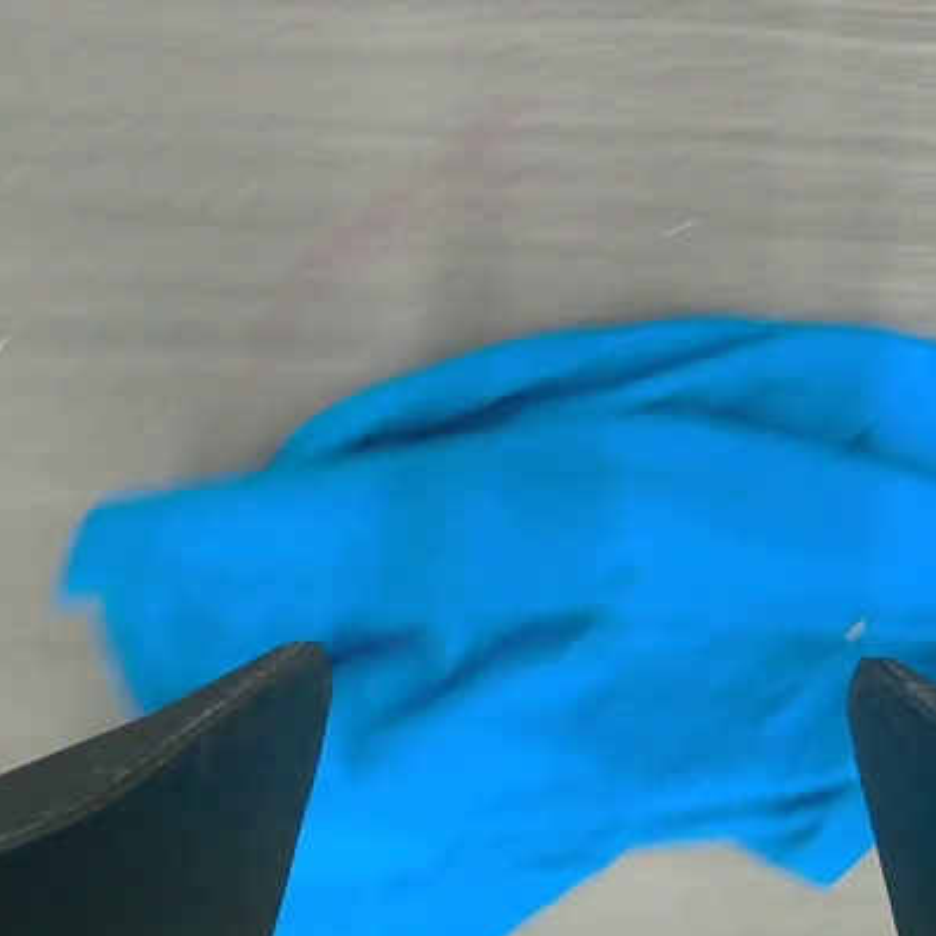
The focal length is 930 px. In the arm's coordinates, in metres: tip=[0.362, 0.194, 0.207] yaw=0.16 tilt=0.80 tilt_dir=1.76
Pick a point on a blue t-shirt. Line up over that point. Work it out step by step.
Blue t-shirt: pixel (666, 555)
Going straight down, the gripper lands at: (605, 588)
Error right in the picture ≈ 0.019 m
Error up in the picture ≈ 0.010 m
Picture right, in the arm's axes = (cos(yaw), sin(yaw)) = (cos(0.16), sin(0.16)) = (0.987, 0.159)
Picture up, in the arm's axes = (-sin(yaw), cos(yaw)) = (-0.159, 0.987)
Move = error right * picture right + error up * picture up = 0.019 * (0.987, 0.159) + 0.010 * (-0.159, 0.987) = (0.017, 0.013) m
Goal = tip + move = (0.362, 0.194) + (0.017, 0.013) = (0.379, 0.207) m
Length of the move = sqrt(0.017^2 + 0.013^2) = 0.021 m
Already lined up (within 0.02 m)? 0.021 >= 0.02, so no
